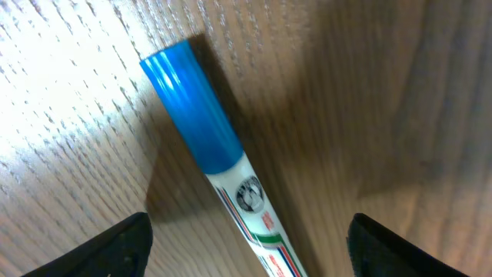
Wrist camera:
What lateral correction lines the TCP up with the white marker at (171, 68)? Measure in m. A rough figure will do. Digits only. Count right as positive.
-0.02
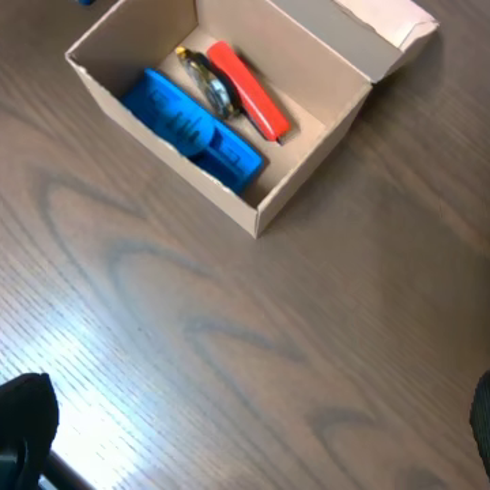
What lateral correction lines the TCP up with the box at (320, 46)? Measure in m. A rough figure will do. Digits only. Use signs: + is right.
0.04
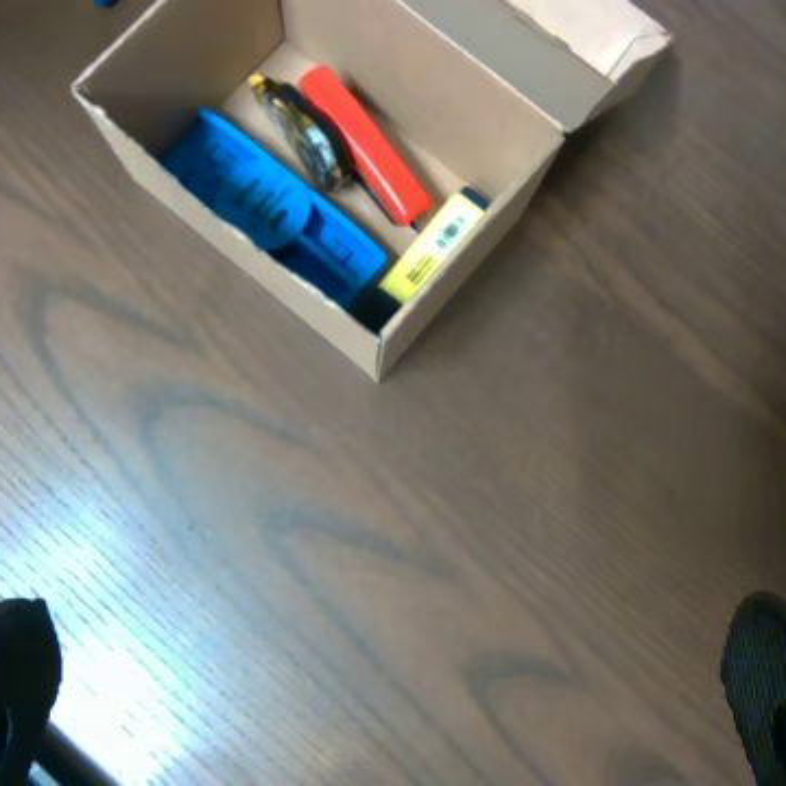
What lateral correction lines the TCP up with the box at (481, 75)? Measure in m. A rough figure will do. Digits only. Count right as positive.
0.04
